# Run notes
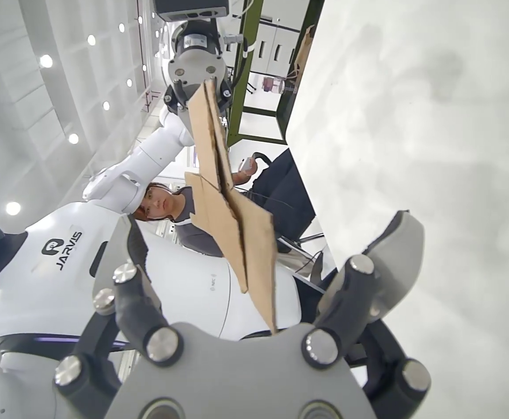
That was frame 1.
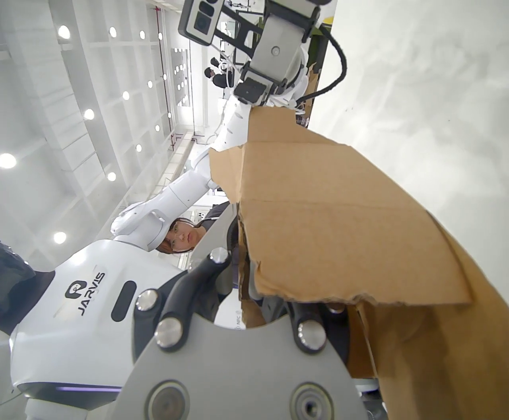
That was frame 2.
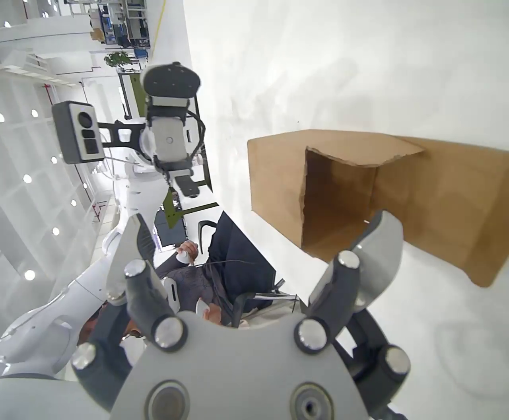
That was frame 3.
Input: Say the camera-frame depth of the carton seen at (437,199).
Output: 119mm
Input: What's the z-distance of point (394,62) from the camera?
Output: 126mm
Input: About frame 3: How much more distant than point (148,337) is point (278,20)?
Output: 147mm
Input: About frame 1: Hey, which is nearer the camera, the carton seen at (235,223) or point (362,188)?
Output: The carton seen at (235,223)
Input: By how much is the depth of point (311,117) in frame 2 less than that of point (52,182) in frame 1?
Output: 3280mm
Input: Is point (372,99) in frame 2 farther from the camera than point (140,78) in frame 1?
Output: No
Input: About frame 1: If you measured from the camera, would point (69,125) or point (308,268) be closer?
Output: Point (308,268)
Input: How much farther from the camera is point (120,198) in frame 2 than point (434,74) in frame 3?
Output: 5029mm
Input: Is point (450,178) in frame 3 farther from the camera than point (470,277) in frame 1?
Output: No
